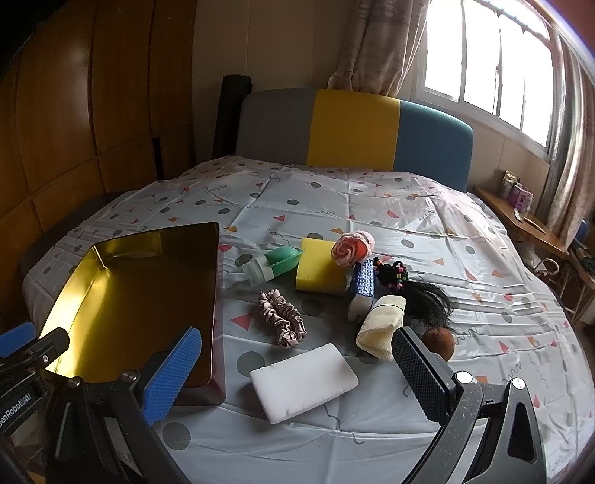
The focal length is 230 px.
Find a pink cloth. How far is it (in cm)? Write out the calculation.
Position in the image: (354, 247)
Endpoints: (347, 233), (358, 262)
Apparent size = sqrt((358 - 347)^2 + (262 - 233)^2) = 31 px
True size ≈ 4.1 cm
Distance from the camera = focal length * true size / apparent size = 230 * 4.1 / 31 = 30.4 cm
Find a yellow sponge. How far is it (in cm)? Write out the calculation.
Position in the image: (319, 274)
Endpoints: (298, 263), (342, 268)
Apparent size = sqrt((342 - 298)^2 + (268 - 263)^2) = 44 px
True size ≈ 6.3 cm
Distance from the camera = focal length * true size / apparent size = 230 * 6.3 / 44 = 32.9 cm
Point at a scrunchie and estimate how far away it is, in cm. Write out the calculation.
Position in the image: (277, 311)
Endpoints: (269, 323), (295, 309)
Apparent size = sqrt((295 - 269)^2 + (323 - 309)^2) = 30 px
True size ≈ 3.6 cm
Distance from the camera = focal length * true size / apparent size = 230 * 3.6 / 30 = 27.6 cm
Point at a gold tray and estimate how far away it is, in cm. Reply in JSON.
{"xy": [137, 289], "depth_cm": 29.7}
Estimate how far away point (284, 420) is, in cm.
17.9
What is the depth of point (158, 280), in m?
0.317
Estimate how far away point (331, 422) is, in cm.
17.9
